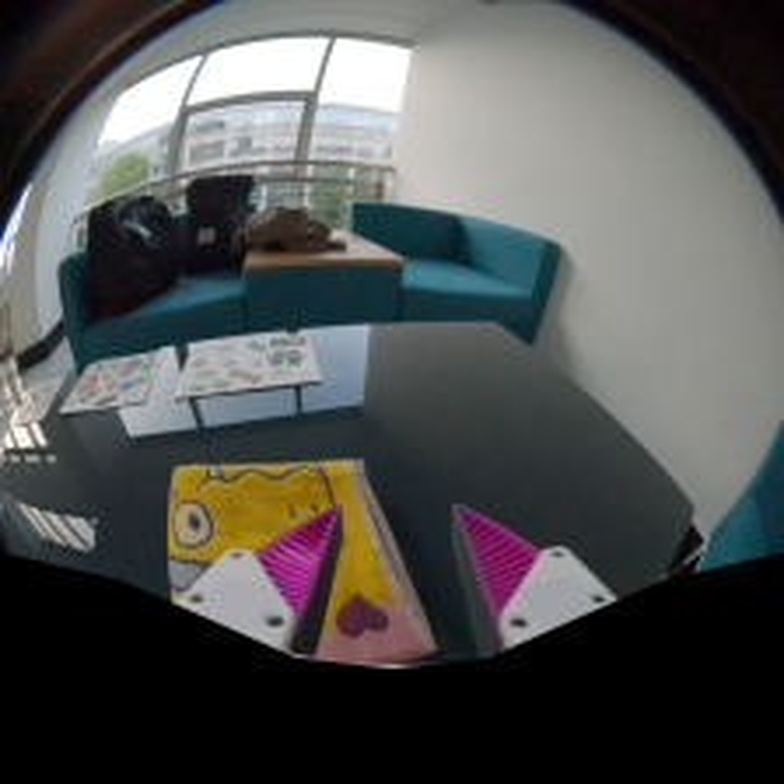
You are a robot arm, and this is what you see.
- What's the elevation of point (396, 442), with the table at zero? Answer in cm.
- approx. 0.0 centimeters
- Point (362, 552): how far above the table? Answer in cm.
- approx. 2.3 centimeters
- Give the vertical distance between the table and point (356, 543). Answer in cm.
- approx. 2.3 centimeters
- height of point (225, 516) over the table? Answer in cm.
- approx. 2.9 centimeters
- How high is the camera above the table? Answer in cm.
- approx. 23.2 centimeters
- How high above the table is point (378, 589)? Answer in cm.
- approx. 2.4 centimeters
